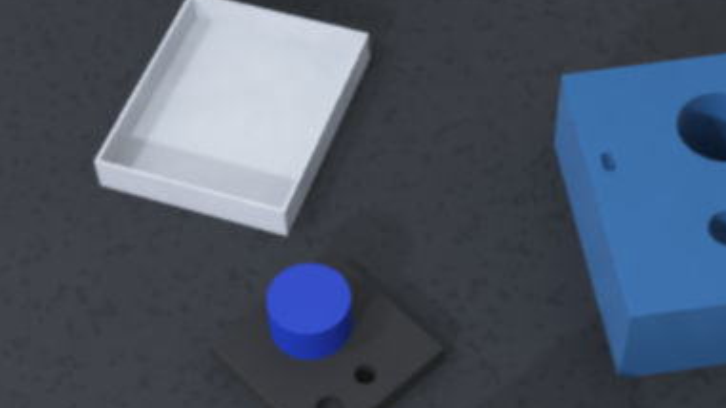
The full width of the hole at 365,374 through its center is 0.010 m.
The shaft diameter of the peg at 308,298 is 0.037 m.
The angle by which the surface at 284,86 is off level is 0 deg.
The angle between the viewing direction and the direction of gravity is 37 deg.
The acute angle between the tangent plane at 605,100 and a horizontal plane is 0 deg.
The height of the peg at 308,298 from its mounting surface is 0.021 m.
